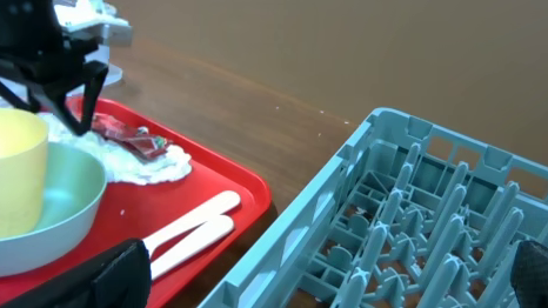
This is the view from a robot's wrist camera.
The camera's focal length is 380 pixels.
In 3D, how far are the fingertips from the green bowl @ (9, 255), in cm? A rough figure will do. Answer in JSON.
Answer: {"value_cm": 26}
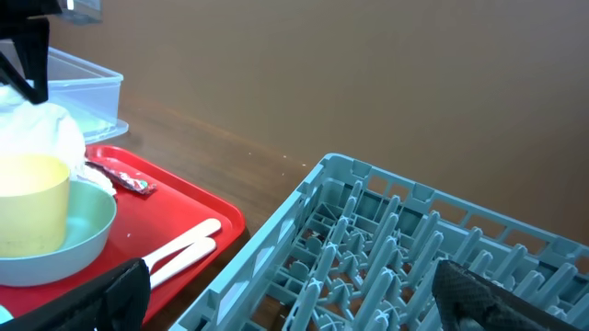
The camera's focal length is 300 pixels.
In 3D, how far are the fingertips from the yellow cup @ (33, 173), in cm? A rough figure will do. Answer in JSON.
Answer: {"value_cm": 31}
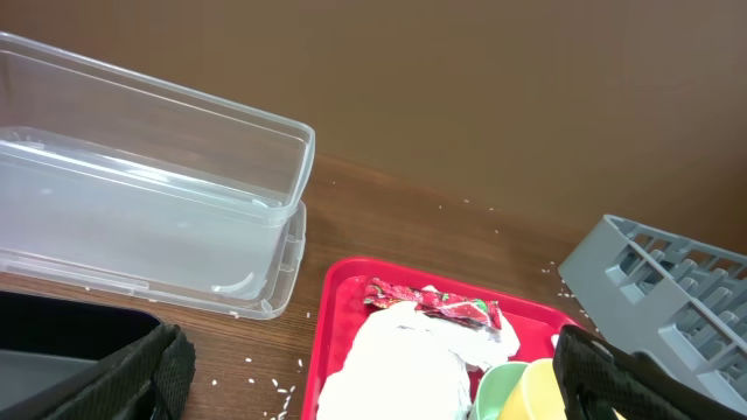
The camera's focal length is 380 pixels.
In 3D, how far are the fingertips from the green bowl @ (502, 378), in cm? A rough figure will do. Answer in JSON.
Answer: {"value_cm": 20}
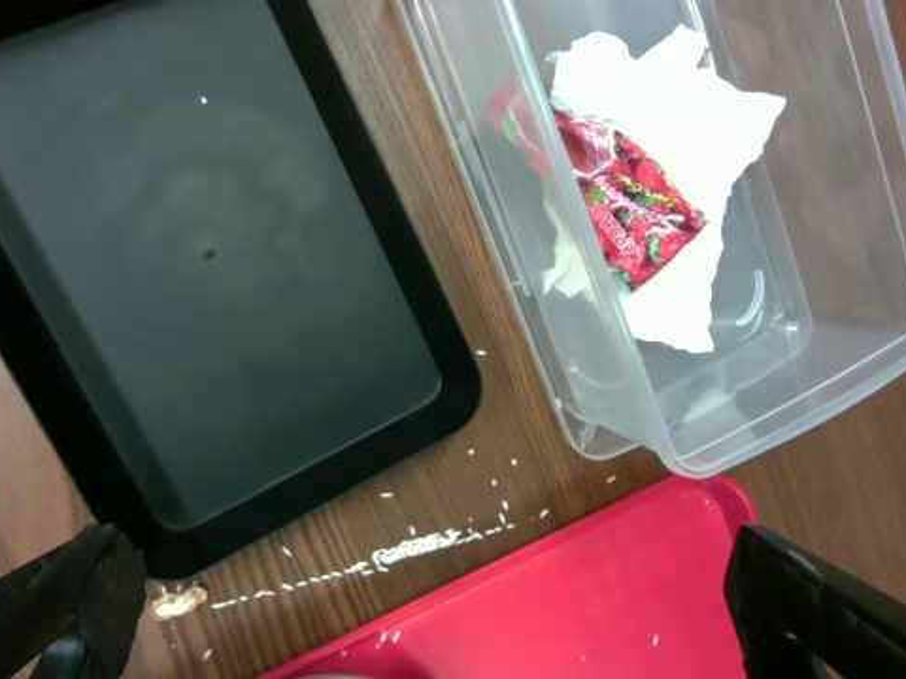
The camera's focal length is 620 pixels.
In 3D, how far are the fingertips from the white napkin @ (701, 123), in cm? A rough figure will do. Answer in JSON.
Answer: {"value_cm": 32}
